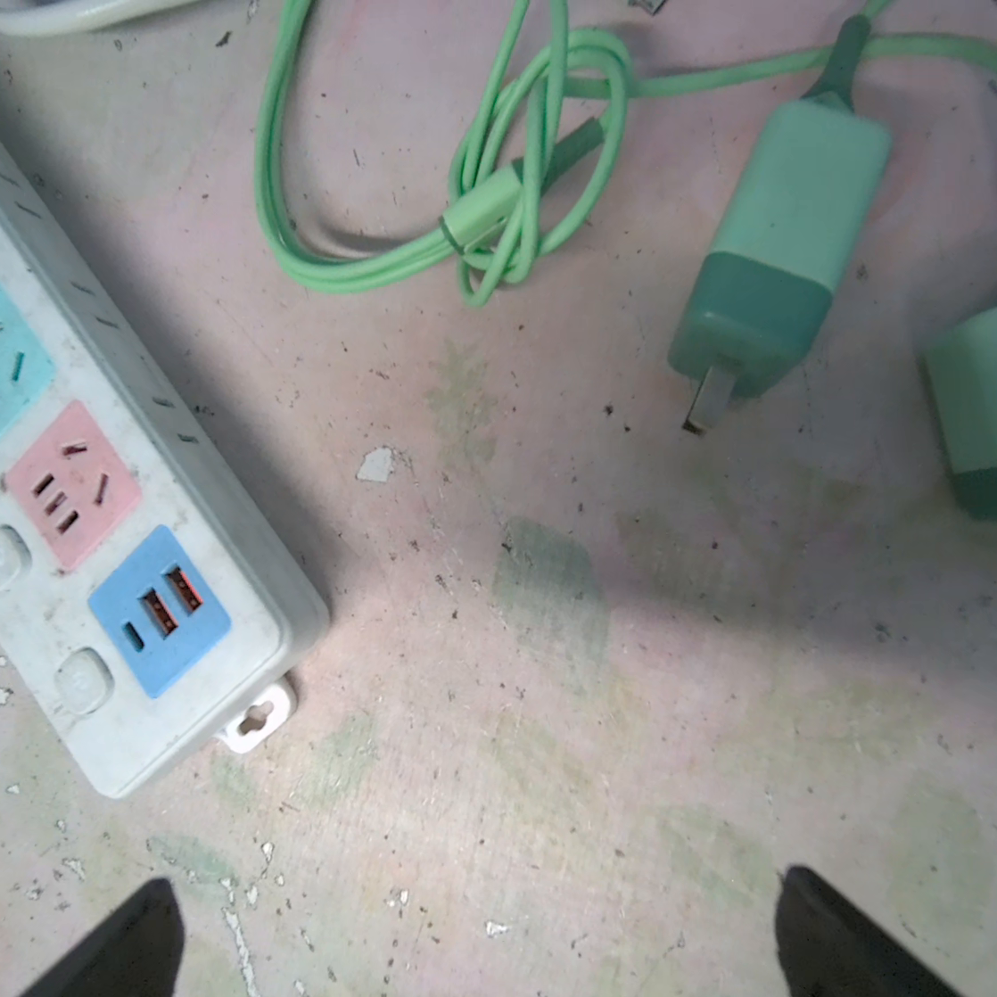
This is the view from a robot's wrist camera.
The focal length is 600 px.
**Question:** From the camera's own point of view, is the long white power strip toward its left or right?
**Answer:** Left.

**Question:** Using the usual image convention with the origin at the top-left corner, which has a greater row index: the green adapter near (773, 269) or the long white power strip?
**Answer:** The long white power strip.

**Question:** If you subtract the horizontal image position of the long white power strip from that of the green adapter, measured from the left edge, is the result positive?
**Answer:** Yes.

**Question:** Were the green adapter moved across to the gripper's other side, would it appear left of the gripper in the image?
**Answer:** Yes.

